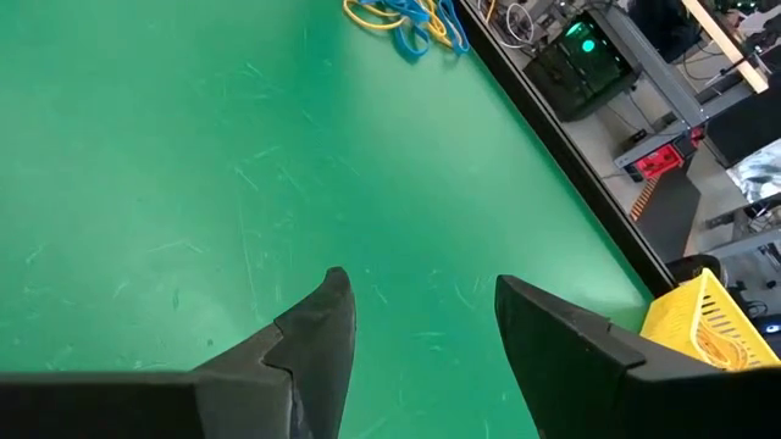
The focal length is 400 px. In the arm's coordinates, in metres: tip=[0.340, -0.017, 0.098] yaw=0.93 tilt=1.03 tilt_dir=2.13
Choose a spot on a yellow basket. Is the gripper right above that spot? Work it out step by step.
Yellow basket: pixel (725, 346)
Where the gripper would land: (305, 361)
Offset right in the image ~ 0.372 m
Offset up in the image ~ 0.050 m
Image right, in the arm's axes = (cos(yaw), sin(yaw)) = (cos(0.93), sin(0.93)) = (0.598, 0.802)
Image up, in the arm's axes = (-sin(yaw), cos(yaw)) = (-0.802, 0.598)
Move = offset right * image right + offset up * image up = 0.372 * (0.598, 0.802) + 0.050 * (-0.802, 0.598) = (0.182, 0.328) m
Goal = tip + move = (0.340, -0.017) + (0.182, 0.328) = (0.522, 0.311) m
Length of the move = sqrt(0.182**2 + 0.328**2) = 0.375 m
Lined up (within 0.02 m)? 0.375 >= 0.02, so no
